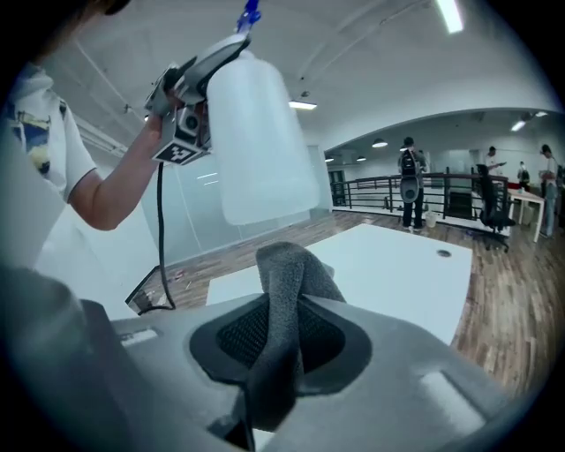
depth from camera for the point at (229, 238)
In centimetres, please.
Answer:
About 326.7 cm
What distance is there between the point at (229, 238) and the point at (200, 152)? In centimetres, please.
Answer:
About 339.2 cm
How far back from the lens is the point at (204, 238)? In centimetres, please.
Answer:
About 301.3 cm
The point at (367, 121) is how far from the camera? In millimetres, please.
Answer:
About 2423 mm
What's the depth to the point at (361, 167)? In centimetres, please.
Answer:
About 576.4 cm
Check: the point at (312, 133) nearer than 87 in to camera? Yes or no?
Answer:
No
